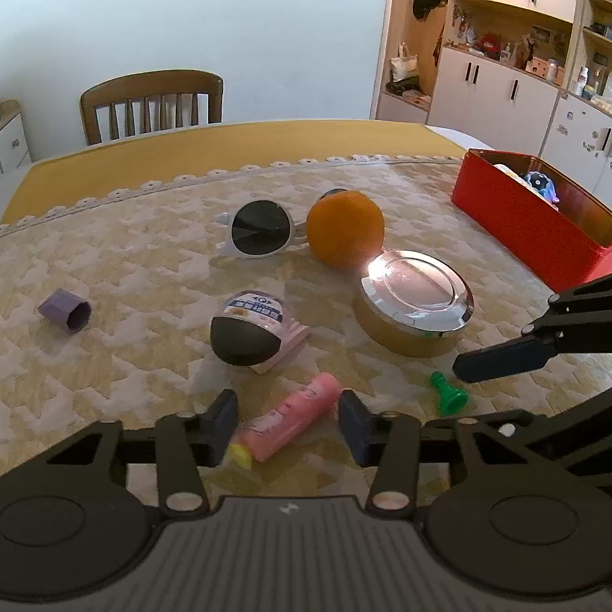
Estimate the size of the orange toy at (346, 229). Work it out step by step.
Real size ≈ 5.3 cm
Opposite edges: (308, 241), (384, 219)
Apparent size = √((384 - 308)² + (241 - 219)²) = 79 px
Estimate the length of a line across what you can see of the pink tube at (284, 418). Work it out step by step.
Real size ≈ 1.6 cm
Opposite edges: (276, 406), (296, 436)
Apparent size = √((296 - 276)² + (436 - 406)²) = 36 px
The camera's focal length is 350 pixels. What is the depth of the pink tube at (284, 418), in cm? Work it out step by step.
Depth = focal length × real size / apparent size = 350 × 1.6 / 36 = 15.6 cm
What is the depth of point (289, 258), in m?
0.25
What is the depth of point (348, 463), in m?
0.15
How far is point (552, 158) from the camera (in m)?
1.48
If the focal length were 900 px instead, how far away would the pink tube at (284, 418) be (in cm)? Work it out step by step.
Depth = focal length × real size / apparent size = 900 × 1.6 / 36 = 40.0 cm
